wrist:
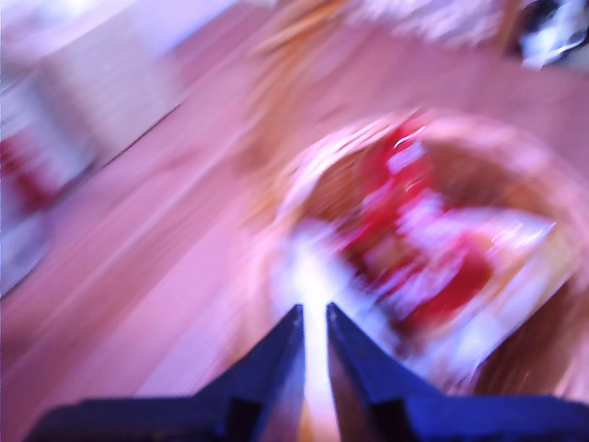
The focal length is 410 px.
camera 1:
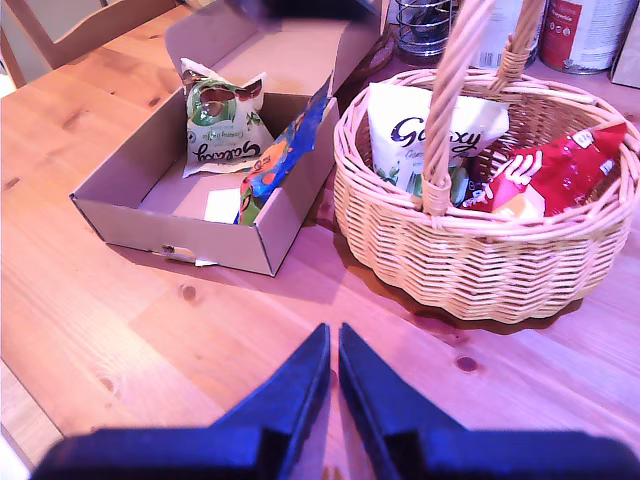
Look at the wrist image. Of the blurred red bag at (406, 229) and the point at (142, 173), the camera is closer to the blurred red bag at (406, 229).
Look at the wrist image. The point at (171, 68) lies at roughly 53.0 cm from the camera.
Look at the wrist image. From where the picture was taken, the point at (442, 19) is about 54.6 cm away.
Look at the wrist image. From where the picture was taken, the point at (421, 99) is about 47.1 cm away.
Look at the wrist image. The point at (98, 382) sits 29.6 cm from the camera.
